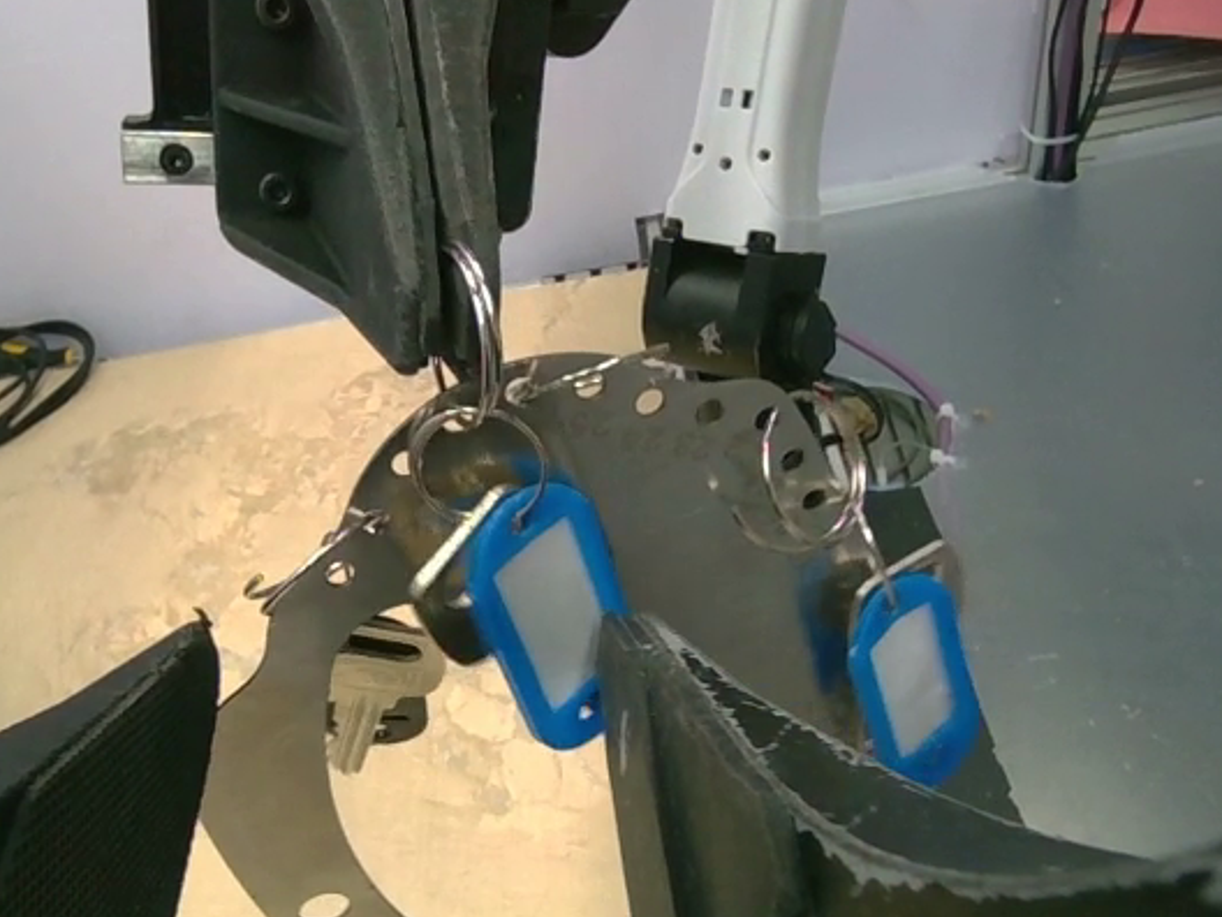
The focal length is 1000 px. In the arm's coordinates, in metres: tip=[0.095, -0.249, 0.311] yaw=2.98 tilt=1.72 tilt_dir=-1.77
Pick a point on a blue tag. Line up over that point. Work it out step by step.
Blue tag: at (545, 589)
Spot straight below the gripper: (422, 632)
Gap right in the image ≈ 0.021 m
Gap up in the image ≈ -0.008 m, after correcting for the viewing angle (in raw pixels, the point is above the landing spot)
Image right, in the arm's axes = (cos(yaw), sin(yaw)) = (cos(2.98), sin(2.98)) = (-0.987, 0.161)
Image up, in the arm's axes = (-sin(yaw), cos(yaw)) = (-0.161, -0.987)
Move = gap right × image right + gap up × image up = 0.021 × (-0.987, 0.161) + (-0.008) × (-0.161, -0.987) = (-0.019, 0.011) m
Goal = tip + move = (0.095, -0.249) + (-0.019, 0.011) = (0.076, -0.238) m
Length of the move = √((-0.019)² + 0.011²) = 0.022 m
Lined up to begin with (within 0.02 m)? 0.022 ≥ 0.02, so no
